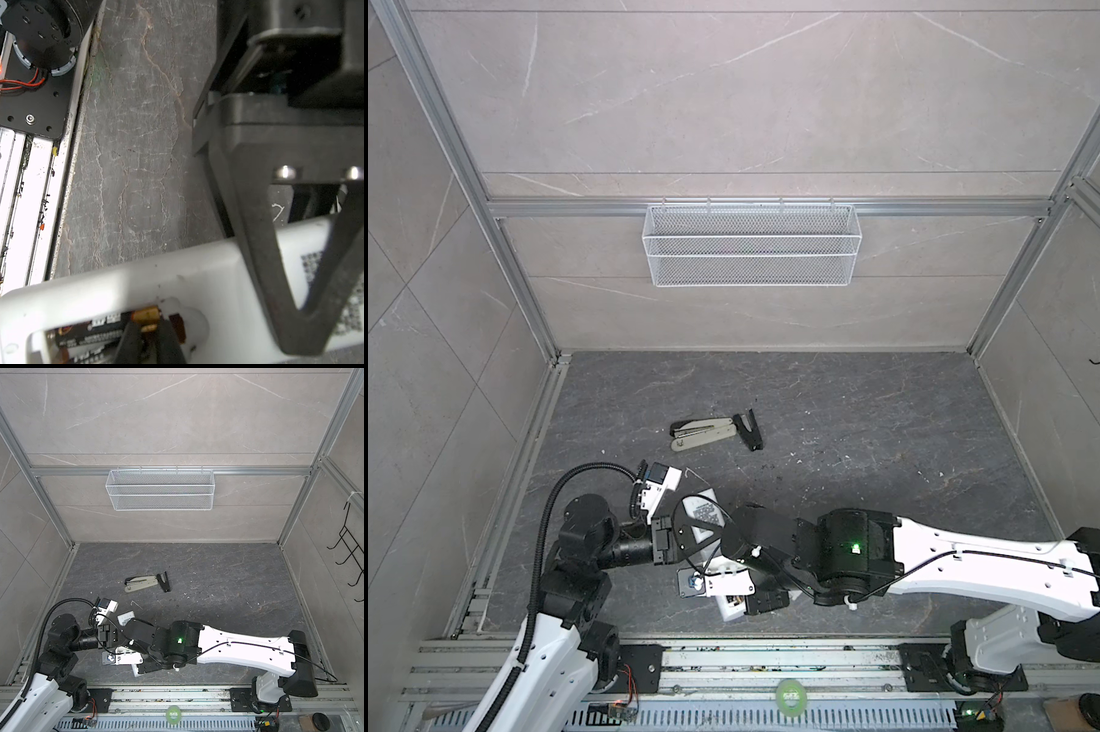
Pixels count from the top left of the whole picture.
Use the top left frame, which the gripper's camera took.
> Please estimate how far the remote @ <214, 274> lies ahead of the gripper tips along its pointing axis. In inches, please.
Still 0.4 in.
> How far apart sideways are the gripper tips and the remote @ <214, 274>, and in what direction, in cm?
It's 2.6 cm right.
